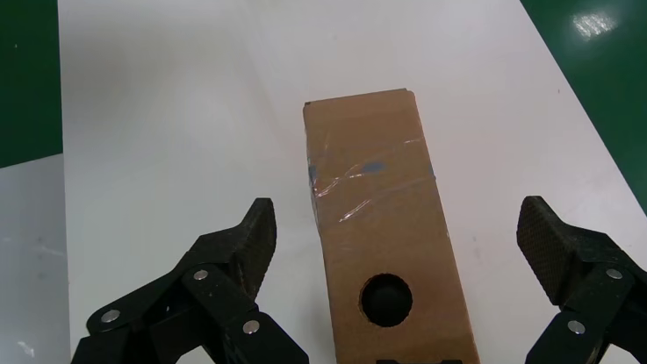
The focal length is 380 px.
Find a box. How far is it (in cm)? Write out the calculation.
Pixel: (385, 230)
Endpoints: (322, 245), (446, 227)
Apparent span = sqrt((446 - 322)**2 + (245 - 227)**2) = 125 px
Actual span ~ 5.0 cm
Depth = focal length * actual span / apparent span = 380 * 5.0 / 125 = 15.2 cm
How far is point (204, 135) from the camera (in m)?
0.439
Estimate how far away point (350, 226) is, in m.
0.154
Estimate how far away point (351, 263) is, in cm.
14.9
